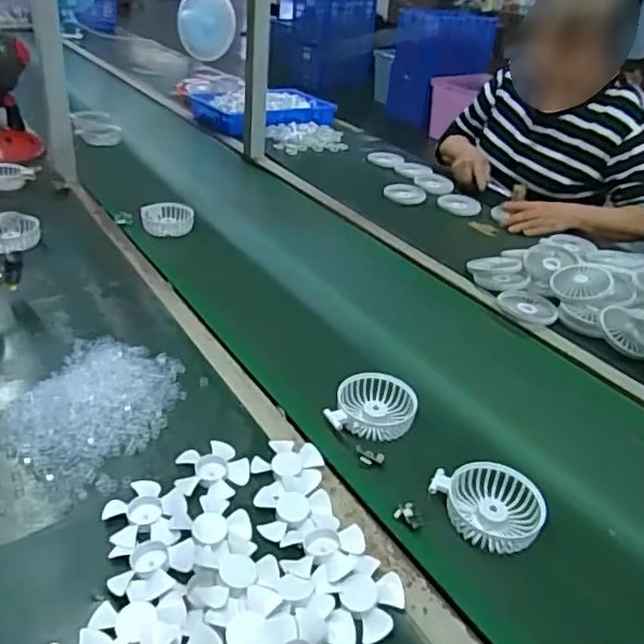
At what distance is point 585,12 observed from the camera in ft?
4.20

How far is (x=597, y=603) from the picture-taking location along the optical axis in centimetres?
56.9

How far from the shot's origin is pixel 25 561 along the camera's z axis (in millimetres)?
528

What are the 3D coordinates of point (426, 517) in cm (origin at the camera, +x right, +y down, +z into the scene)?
(10.2, 19.0, 60.3)

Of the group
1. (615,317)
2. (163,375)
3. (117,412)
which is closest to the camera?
(117,412)

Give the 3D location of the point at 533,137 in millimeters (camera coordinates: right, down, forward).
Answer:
(528, -461, 1502)

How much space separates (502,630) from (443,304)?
0.56 m

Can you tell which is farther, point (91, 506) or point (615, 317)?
point (615, 317)

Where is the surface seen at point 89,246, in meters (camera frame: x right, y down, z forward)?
(-0.398, -0.129, 1.035)

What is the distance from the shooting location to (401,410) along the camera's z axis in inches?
28.67

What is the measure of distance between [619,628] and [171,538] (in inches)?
15.83

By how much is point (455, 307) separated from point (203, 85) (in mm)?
1555

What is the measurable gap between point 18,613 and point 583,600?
1.594 ft

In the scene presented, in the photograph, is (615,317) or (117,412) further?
(615,317)

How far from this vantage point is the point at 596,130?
4.545ft

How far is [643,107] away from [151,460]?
1.32 metres

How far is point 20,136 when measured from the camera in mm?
1355

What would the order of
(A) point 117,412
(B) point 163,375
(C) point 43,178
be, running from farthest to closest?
(C) point 43,178 → (B) point 163,375 → (A) point 117,412

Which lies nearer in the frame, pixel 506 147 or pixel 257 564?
pixel 257 564

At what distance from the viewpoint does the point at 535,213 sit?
1285mm

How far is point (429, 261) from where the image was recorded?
1084 mm

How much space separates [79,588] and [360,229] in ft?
2.82

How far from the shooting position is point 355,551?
535 millimetres
